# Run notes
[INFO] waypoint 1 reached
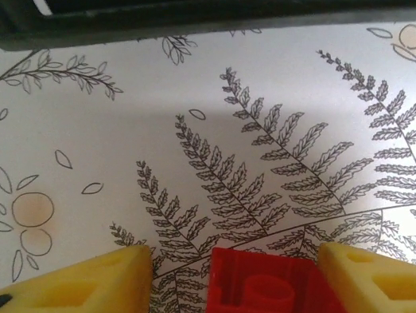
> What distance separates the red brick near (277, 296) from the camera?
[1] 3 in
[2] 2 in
1
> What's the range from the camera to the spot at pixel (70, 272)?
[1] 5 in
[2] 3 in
2
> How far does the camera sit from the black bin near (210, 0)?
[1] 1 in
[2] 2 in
2
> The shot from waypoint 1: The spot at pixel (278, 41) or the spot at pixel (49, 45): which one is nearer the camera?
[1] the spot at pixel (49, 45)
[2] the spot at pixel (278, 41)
1
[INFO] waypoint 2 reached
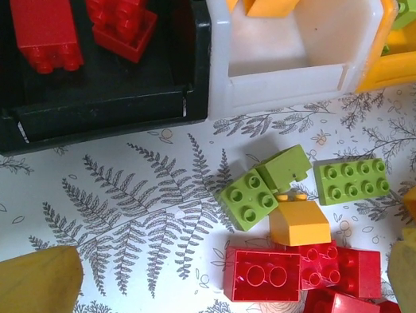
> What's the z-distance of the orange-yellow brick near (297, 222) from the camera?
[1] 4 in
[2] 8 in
2
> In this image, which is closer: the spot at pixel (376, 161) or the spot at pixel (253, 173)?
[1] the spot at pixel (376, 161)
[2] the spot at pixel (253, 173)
2
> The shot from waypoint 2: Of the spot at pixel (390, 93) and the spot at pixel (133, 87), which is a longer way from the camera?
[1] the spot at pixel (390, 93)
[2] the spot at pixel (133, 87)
1
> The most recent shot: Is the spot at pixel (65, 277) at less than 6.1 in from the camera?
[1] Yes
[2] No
1
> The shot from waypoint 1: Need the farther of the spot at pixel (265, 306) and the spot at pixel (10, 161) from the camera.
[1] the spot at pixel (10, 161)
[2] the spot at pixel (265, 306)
1
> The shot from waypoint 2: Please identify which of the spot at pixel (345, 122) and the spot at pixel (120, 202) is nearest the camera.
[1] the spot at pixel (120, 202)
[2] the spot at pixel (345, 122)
1
